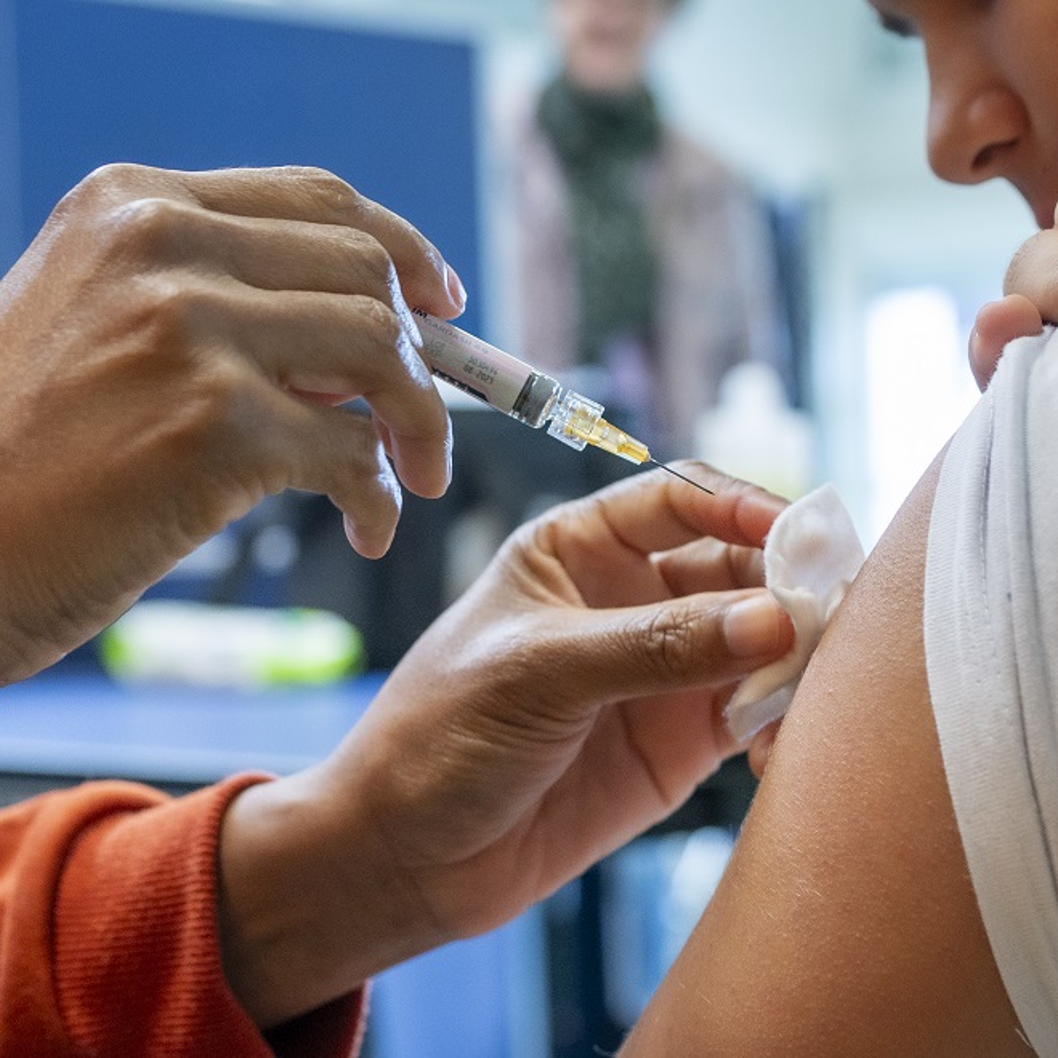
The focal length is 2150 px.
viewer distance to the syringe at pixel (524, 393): 21 in.
